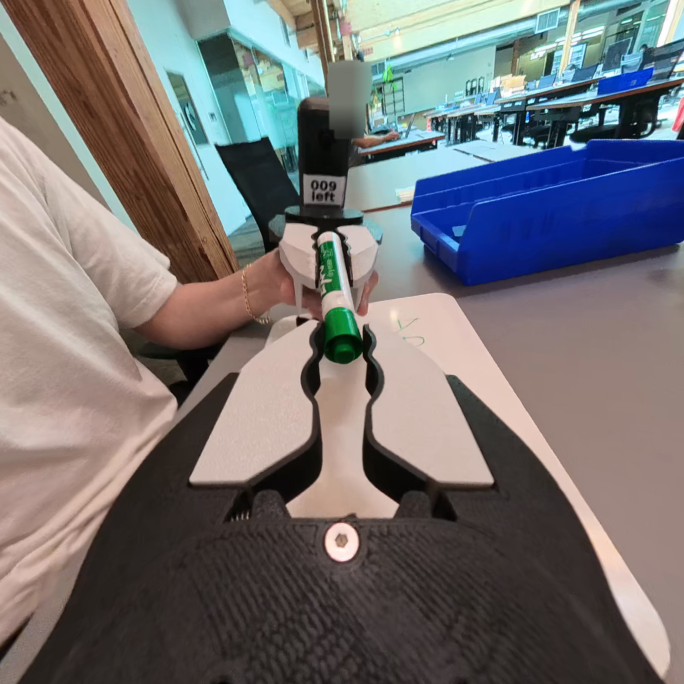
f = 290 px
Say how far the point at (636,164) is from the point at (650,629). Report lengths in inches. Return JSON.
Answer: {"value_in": 20.8}
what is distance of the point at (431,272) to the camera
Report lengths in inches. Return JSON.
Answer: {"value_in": 16.6}
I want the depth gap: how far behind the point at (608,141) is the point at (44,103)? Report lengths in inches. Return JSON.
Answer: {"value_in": 71.0}
